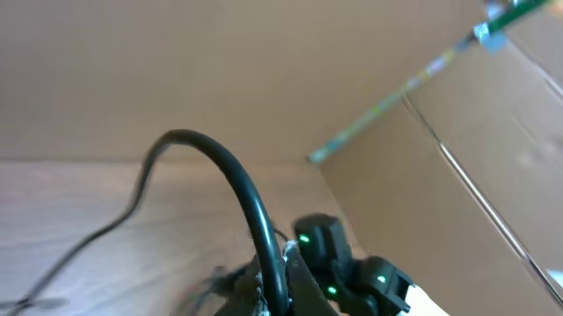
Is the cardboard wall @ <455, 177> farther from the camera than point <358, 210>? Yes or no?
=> No
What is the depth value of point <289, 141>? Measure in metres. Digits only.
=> 0.981
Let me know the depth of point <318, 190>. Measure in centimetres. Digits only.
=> 113.6
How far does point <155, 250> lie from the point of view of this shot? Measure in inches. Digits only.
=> 23.4
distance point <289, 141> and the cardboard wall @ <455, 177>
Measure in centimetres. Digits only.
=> 54.1
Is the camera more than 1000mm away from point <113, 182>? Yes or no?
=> No
